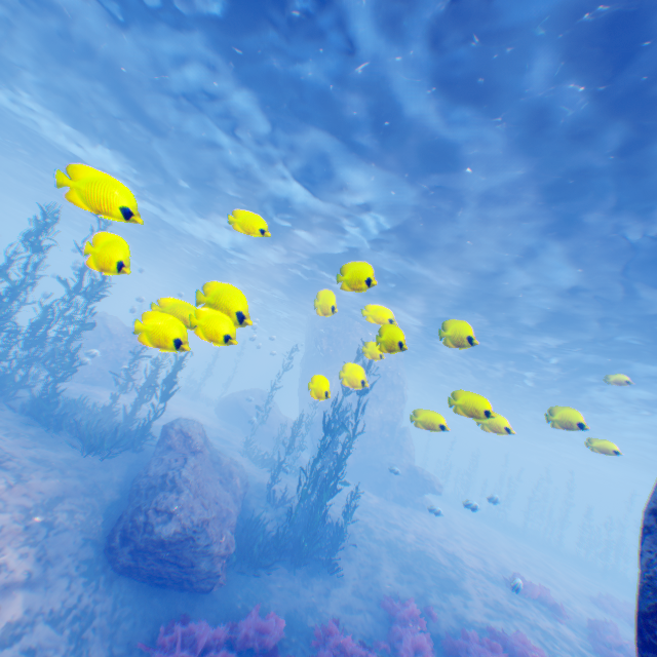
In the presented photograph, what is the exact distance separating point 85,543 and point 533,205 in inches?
626

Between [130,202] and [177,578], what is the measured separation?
987 centimetres

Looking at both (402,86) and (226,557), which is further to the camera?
(226,557)

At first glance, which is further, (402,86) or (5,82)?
(5,82)

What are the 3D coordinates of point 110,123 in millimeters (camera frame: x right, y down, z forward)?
(-10449, -9809, 15734)

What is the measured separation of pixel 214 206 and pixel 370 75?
13.6m

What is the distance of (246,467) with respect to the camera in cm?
1762

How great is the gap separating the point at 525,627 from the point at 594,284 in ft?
42.7

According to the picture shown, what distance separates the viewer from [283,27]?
845 centimetres

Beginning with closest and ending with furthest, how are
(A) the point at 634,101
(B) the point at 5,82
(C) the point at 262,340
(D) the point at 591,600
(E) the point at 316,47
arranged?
(A) the point at 634,101 → (E) the point at 316,47 → (B) the point at 5,82 → (D) the point at 591,600 → (C) the point at 262,340

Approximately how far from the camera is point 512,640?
10.1 metres

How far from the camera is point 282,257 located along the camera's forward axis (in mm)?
22781

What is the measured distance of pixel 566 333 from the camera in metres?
17.2

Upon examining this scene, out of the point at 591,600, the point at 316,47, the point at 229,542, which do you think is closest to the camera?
the point at 316,47

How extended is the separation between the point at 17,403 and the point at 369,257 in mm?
16665

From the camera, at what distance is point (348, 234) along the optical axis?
1662 cm

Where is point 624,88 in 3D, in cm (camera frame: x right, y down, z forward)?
(622, -503, 690)

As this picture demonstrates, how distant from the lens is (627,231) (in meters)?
10.1

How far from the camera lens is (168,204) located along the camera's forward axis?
22078mm

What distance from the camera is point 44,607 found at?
666 cm

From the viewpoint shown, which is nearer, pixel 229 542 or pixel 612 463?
pixel 229 542

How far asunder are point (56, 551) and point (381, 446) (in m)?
25.0

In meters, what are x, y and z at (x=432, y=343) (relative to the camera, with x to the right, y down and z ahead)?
(8.71, 1.24, 27.45)
